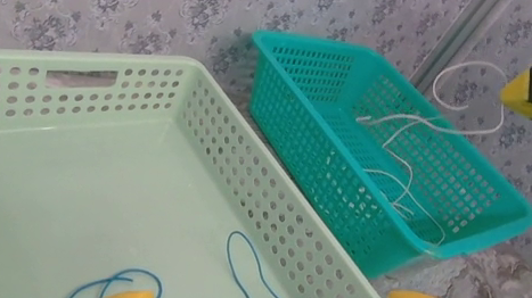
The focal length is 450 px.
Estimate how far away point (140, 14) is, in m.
0.526
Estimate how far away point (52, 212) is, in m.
0.371
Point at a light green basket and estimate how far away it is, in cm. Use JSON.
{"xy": [95, 165], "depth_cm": 42.7}
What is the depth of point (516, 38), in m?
0.741
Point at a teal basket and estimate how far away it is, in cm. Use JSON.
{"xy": [316, 84], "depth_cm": 68.1}
